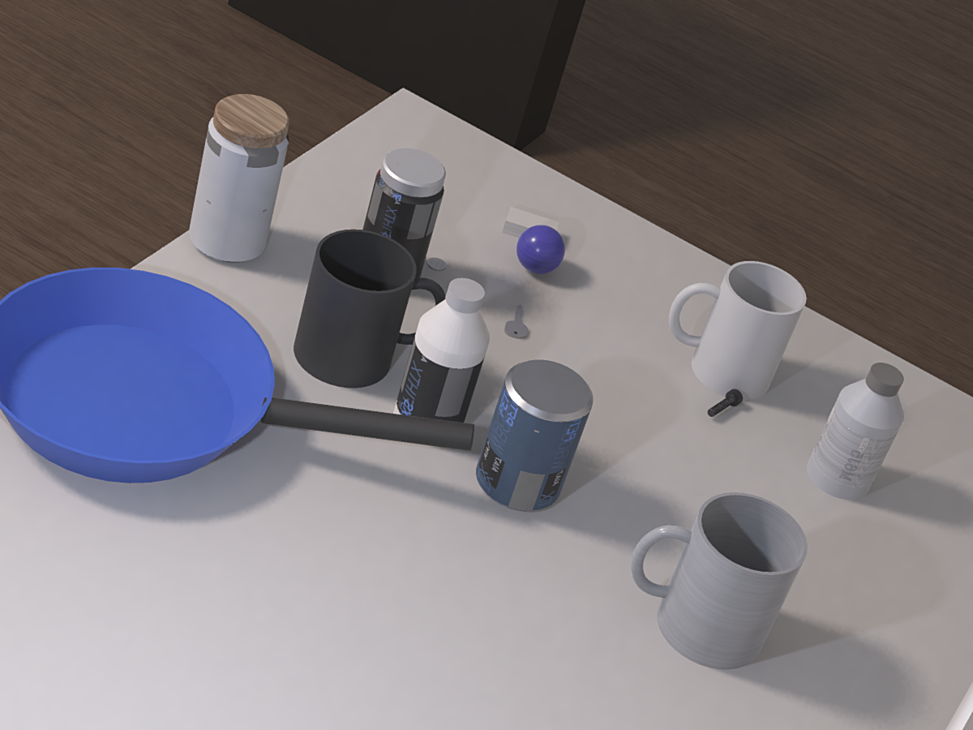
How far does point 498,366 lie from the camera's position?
6.006ft

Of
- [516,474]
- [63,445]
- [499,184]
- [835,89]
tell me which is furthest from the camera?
[835,89]

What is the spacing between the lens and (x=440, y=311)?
1667 millimetres

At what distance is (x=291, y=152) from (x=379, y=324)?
1.428 m

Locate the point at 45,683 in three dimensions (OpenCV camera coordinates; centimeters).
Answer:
(-31.1, 22.4, 143.6)

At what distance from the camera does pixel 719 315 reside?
1.846 m

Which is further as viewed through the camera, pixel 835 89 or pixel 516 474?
pixel 835 89

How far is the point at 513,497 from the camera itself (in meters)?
1.677

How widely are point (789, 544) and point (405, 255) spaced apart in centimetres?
41.4

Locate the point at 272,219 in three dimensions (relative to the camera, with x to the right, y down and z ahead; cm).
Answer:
(-20.2, -13.7, 191.7)

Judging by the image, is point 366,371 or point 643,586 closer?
point 643,586

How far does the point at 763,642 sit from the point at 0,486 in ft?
2.001

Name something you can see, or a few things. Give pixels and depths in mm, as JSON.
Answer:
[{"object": "bolt", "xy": [730, 400], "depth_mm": 1856}, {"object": "jar", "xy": [407, 200], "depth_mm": 1812}]

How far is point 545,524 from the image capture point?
168.6 centimetres

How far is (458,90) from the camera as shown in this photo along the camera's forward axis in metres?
3.220

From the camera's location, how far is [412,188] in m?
1.805

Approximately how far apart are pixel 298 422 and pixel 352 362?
0.110 metres

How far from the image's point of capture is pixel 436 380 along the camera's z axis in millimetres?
1682
